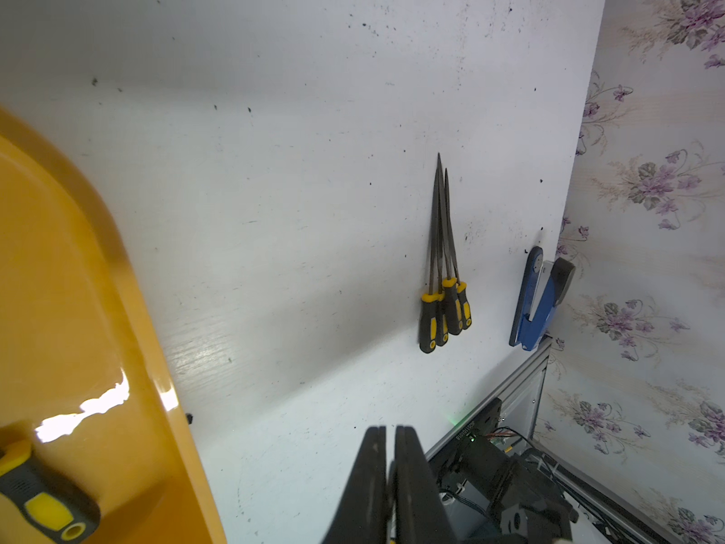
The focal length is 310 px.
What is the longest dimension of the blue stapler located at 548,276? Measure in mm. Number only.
140
